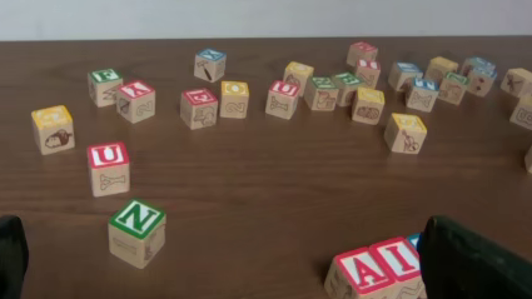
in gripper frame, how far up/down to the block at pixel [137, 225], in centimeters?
12.7 down
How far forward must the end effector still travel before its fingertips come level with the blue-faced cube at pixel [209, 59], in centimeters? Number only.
40.4
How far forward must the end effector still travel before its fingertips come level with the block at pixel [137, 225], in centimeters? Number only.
13.6
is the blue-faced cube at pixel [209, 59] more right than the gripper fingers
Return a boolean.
False
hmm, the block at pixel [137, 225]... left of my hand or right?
left
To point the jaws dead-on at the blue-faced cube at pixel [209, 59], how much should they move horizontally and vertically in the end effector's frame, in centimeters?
1.3 to the left, 11.1 down
